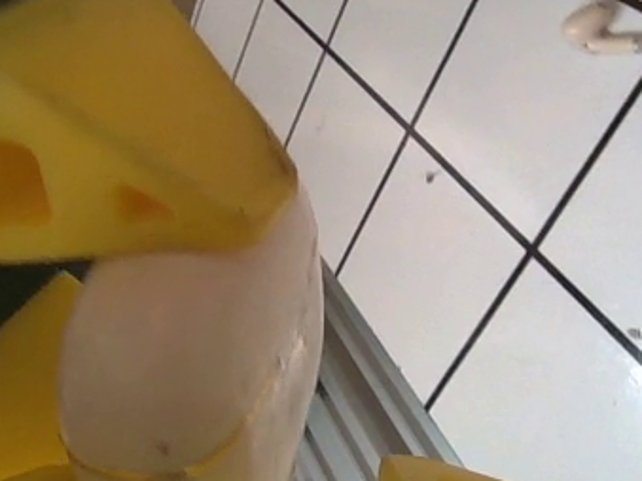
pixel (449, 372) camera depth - 14.3 inches
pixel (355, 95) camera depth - 17.1 inches
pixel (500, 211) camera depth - 13.5 inches
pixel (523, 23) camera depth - 13.2 inches
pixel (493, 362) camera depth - 13.4 inches
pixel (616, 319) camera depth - 11.6 inches
